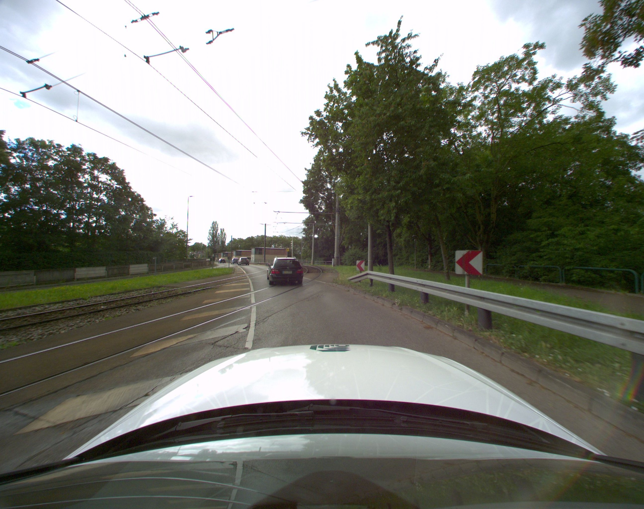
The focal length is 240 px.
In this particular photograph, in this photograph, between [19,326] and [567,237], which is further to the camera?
[567,237]

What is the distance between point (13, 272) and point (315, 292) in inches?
721

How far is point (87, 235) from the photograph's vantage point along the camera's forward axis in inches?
796

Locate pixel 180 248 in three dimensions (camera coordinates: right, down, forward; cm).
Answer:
(-2118, -61, 3503)

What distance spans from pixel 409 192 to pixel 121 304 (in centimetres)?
1142

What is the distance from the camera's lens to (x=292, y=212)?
31.8 m

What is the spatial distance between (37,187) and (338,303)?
22.5 m

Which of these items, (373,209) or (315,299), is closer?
(315,299)

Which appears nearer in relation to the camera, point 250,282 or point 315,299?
point 315,299

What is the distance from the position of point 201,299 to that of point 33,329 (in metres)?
3.84

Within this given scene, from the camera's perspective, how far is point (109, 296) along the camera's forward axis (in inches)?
382

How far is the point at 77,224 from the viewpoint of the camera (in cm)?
1985

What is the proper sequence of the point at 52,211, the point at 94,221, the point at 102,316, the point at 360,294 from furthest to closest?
the point at 94,221 > the point at 52,211 > the point at 360,294 > the point at 102,316

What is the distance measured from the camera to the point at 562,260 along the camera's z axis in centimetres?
1154

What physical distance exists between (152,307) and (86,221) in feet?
64.8

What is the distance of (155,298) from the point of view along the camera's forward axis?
8895mm

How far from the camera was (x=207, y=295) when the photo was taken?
9.27m

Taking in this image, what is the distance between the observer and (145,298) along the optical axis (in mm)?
9315

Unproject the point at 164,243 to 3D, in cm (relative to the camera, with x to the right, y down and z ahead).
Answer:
(-1971, -112, 2938)

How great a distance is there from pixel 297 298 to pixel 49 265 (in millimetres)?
21182

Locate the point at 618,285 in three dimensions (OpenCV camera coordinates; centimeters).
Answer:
(1218, 135, 1006)

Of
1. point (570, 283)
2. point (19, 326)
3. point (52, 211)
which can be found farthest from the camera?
point (52, 211)

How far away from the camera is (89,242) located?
20369 millimetres
